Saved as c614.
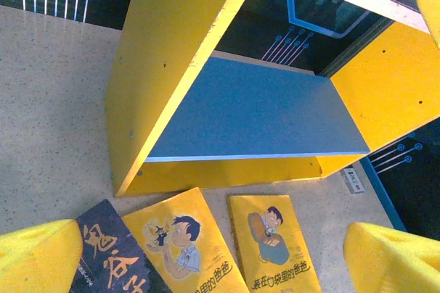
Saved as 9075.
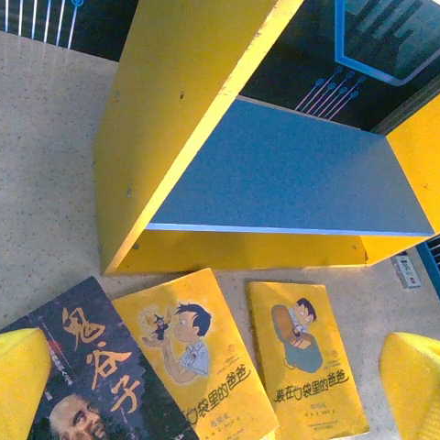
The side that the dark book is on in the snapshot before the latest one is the left.
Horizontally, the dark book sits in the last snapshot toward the left.
